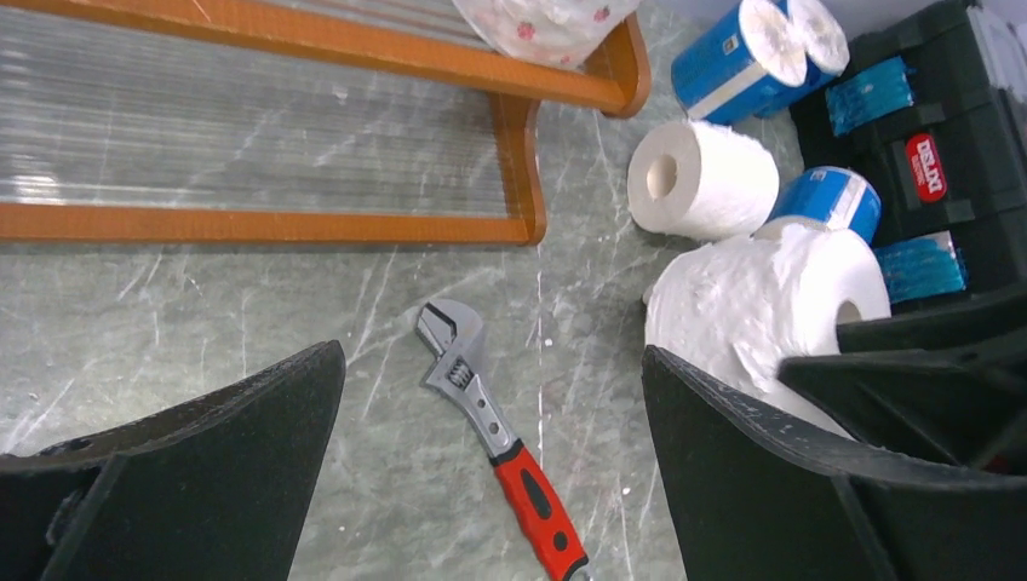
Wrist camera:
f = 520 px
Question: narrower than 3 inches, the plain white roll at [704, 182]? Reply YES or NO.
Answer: NO

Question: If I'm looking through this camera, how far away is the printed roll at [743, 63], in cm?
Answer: The depth is 54.7 centimetres.

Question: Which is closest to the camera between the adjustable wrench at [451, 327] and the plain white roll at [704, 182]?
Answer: That's the adjustable wrench.

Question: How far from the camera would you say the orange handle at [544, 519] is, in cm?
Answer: 38.4 centimetres.

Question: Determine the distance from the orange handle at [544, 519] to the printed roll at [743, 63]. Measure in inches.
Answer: roughly 19.4 inches

